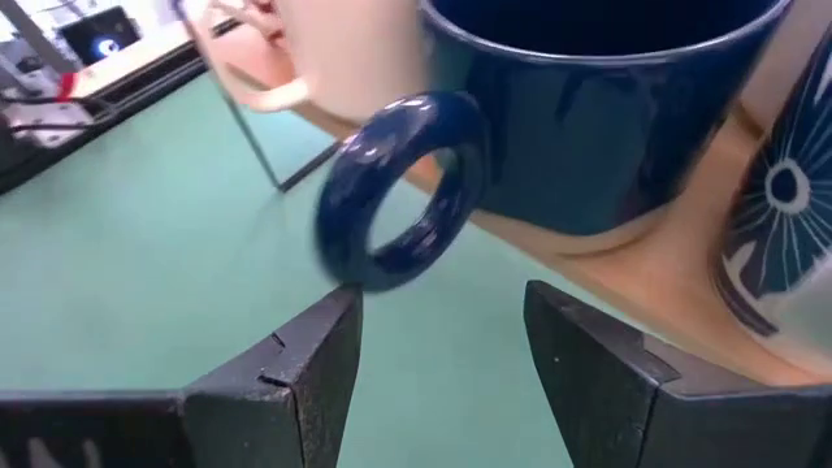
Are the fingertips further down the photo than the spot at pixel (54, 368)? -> No.
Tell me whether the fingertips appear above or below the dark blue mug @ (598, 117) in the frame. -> The fingertips appear below the dark blue mug @ (598, 117) in the frame.
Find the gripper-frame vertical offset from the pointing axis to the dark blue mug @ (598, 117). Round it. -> It's 0.05 meters up.
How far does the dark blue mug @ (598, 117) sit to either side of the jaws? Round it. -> Roughly 0.04 meters to the right.
